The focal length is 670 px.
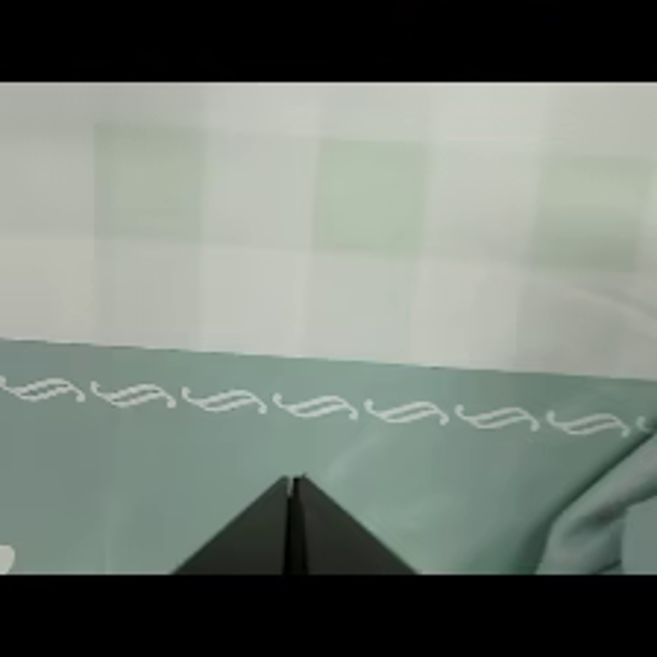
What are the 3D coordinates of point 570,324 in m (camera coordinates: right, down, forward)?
(0.113, -0.016, 0.266)

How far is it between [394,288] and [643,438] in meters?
0.12

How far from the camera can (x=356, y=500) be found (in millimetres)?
284

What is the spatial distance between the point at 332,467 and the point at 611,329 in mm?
124

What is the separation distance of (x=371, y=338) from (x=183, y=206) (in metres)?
0.09

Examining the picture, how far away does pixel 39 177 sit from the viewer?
249 millimetres

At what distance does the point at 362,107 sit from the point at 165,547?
0.19 metres

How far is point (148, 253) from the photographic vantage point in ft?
0.84

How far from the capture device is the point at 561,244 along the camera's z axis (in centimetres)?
25.8

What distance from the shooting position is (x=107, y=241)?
0.26 m

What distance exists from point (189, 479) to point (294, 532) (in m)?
0.11

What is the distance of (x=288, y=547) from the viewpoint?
178 millimetres

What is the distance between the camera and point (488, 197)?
253mm

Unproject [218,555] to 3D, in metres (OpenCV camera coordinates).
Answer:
(-0.014, 0.039, 0.139)

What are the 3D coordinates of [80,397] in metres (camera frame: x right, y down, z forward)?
(-0.083, 0.013, 0.271)

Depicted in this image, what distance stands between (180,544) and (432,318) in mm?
142

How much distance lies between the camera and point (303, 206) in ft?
0.83

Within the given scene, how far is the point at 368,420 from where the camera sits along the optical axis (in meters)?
0.28
